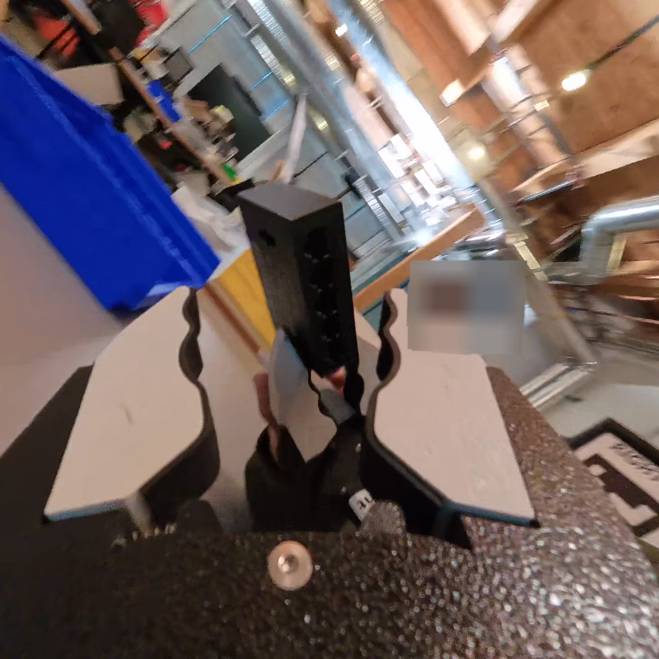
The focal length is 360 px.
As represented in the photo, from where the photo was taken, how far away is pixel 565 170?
3321 millimetres

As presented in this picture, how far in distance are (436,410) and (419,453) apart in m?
0.012

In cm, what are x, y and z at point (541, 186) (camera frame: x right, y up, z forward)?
(199.6, 138.2, 367.8)

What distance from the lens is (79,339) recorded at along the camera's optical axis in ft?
1.018

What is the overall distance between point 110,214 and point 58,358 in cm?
16.0

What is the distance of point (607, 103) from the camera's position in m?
2.975

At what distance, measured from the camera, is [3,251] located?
0.291m

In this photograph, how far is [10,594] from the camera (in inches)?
1.80

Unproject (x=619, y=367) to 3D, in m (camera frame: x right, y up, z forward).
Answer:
(2.723, -0.357, 3.789)

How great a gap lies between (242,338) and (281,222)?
2.118ft

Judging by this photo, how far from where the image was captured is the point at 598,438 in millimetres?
773

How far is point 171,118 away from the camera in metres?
3.002

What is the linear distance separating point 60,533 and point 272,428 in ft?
0.659

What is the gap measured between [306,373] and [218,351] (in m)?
0.449

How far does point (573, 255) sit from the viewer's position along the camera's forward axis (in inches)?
150.26

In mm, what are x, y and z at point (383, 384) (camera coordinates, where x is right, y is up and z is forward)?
(12, -13, 87)

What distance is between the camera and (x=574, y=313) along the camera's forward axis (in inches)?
164.65
